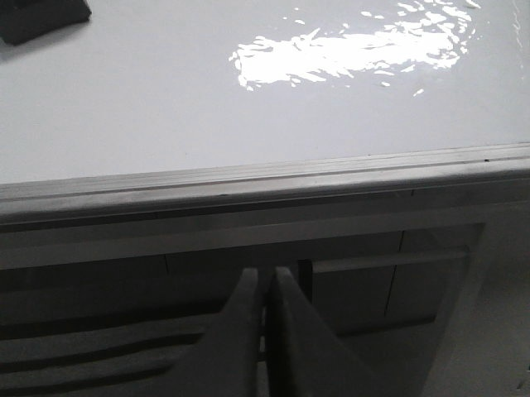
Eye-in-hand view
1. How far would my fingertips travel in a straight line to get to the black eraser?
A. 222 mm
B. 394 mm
A.
